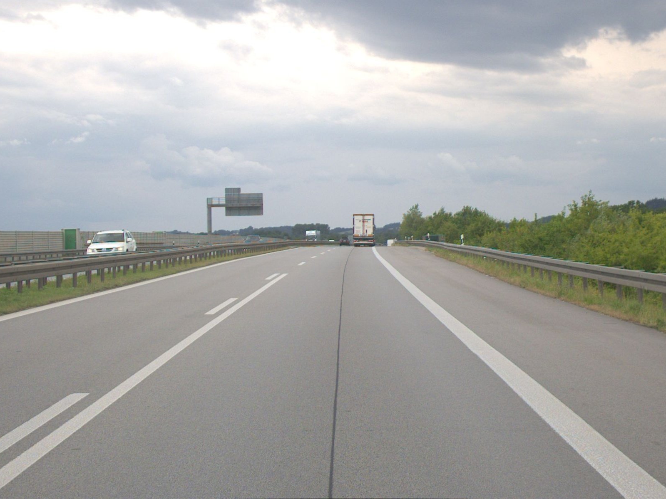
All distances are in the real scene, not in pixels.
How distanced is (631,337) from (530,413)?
861 cm

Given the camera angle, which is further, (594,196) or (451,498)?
(594,196)

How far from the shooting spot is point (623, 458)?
952 centimetres

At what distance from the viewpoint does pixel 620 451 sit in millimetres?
9820

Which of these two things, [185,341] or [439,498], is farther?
[185,341]

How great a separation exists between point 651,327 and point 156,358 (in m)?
8.89

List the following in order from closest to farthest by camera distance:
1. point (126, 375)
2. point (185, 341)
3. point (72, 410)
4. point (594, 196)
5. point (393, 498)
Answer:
point (393, 498), point (72, 410), point (126, 375), point (185, 341), point (594, 196)

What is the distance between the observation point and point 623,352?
17.4 metres

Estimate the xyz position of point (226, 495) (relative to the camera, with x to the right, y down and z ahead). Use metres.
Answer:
(-0.61, 1.39, 8.14)

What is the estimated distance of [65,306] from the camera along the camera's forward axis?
2698 centimetres

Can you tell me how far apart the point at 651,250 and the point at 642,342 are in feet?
75.1

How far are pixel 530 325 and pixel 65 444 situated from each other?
13475 mm

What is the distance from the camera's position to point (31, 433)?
10.5m

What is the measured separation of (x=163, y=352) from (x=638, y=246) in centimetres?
2862

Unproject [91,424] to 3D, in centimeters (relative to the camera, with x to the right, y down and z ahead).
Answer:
(-185, 133, 1092)

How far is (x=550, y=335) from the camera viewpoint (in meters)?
20.3

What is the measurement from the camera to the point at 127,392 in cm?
1310

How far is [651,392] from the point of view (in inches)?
524

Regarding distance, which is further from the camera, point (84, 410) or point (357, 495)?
point (84, 410)

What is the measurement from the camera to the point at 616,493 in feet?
27.2

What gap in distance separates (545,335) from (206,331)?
4.83 meters

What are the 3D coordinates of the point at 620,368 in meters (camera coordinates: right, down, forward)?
(3.12, 1.28, 15.45)

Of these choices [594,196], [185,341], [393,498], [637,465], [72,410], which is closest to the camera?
[393,498]
